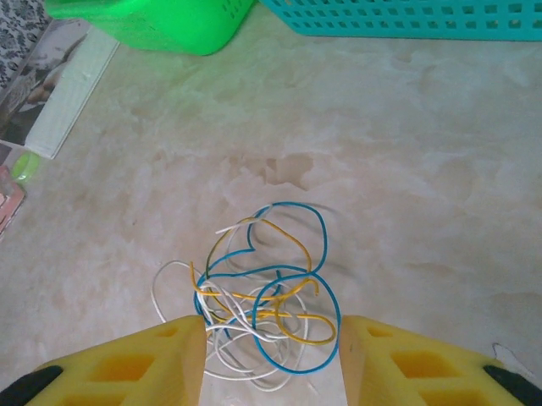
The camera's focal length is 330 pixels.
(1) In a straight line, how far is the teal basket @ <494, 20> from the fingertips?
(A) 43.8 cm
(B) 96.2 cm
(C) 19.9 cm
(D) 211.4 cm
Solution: (C)
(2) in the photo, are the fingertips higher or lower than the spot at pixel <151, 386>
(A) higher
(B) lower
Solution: (A)
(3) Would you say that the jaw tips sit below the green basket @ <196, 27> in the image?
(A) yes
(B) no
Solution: (A)
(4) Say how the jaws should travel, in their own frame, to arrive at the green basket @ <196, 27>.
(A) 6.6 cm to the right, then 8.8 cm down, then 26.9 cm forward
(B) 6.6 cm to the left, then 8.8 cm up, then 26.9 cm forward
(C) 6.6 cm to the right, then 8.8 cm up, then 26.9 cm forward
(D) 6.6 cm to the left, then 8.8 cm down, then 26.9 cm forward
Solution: (B)
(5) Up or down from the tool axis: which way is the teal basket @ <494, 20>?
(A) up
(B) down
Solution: (A)
